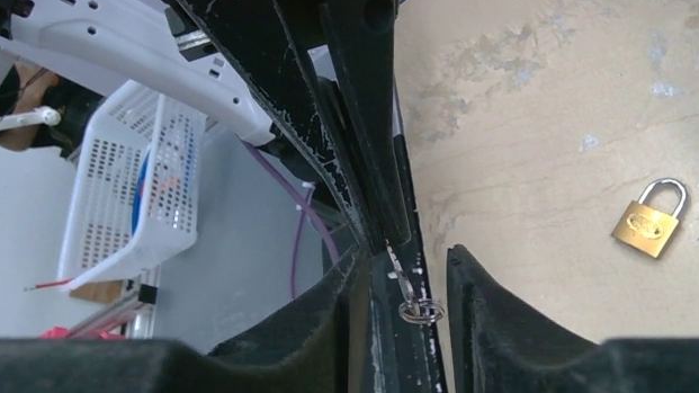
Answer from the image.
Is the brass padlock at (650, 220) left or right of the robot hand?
right
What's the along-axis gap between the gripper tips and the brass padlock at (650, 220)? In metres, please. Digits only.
0.125
